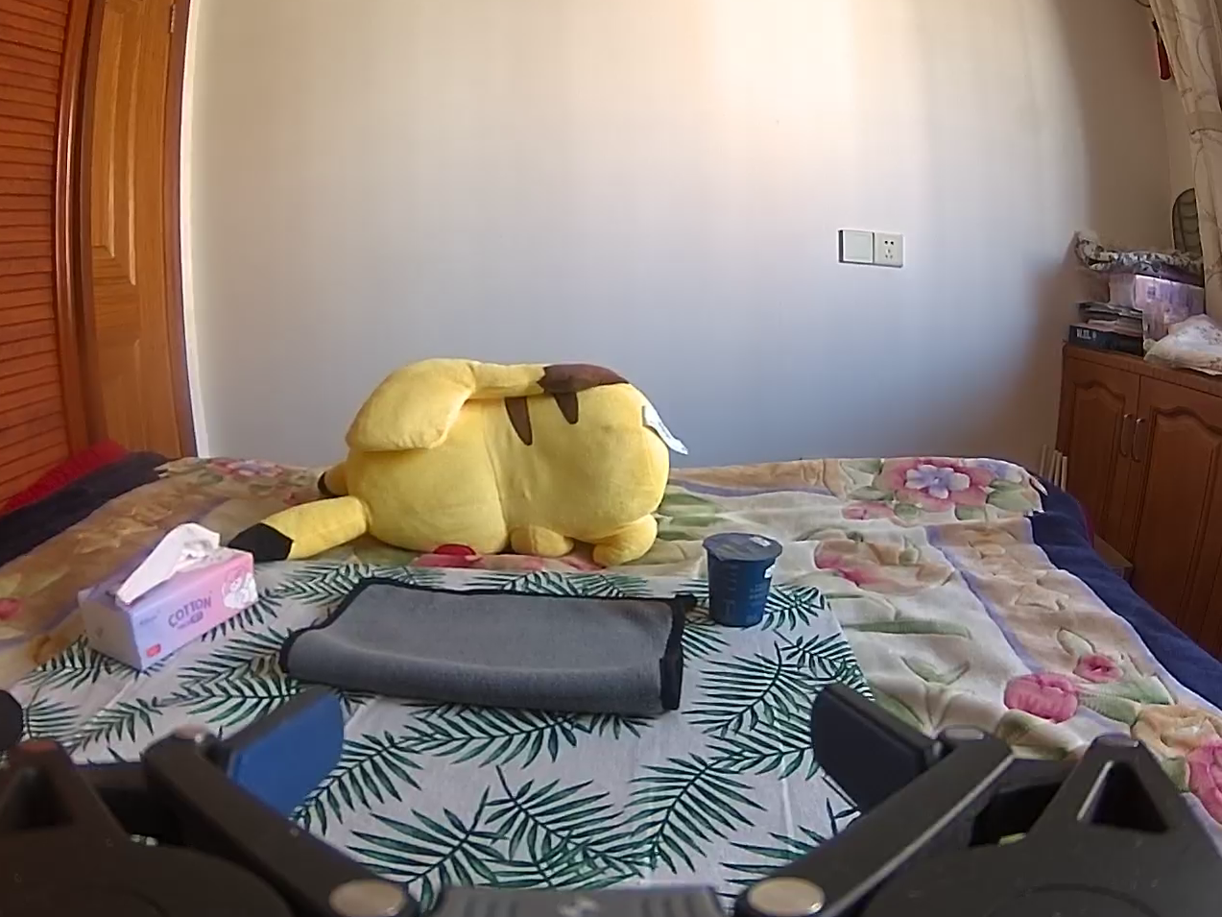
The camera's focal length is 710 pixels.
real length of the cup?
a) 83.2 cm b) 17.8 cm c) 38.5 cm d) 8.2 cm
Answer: d)
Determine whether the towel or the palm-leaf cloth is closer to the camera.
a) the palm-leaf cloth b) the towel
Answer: a)
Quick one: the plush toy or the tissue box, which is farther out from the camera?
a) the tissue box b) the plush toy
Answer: b)
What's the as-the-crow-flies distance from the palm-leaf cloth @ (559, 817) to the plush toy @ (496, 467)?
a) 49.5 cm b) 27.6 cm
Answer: a)
